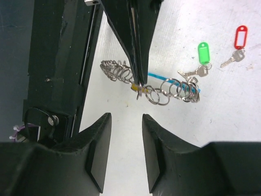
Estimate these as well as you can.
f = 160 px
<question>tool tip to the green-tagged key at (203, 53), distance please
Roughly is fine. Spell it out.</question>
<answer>twenty-nine centimetres</answer>
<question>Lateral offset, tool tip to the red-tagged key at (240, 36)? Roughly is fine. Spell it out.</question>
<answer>right by twenty-four centimetres</answer>
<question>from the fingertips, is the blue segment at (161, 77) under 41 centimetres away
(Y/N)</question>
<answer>Y</answer>
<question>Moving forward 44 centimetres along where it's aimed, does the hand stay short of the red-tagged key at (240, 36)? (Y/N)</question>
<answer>N</answer>
